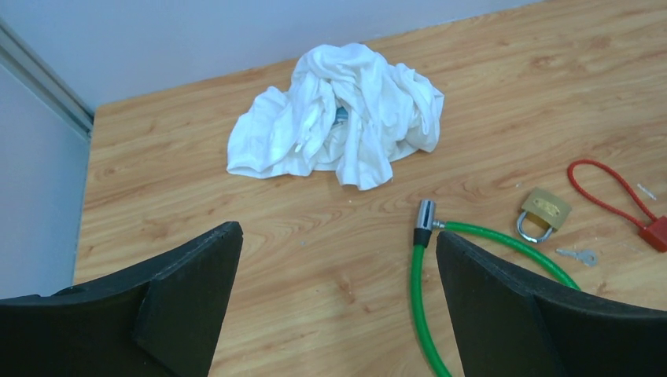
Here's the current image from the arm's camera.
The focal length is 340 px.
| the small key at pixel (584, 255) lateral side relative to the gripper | right |
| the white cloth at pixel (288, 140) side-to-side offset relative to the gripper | left by 7.3 cm |
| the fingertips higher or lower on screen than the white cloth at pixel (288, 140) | lower |
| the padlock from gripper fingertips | 36.0 cm |
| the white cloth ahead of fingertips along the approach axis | 26.0 cm |
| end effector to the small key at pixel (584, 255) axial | 11.8 cm |
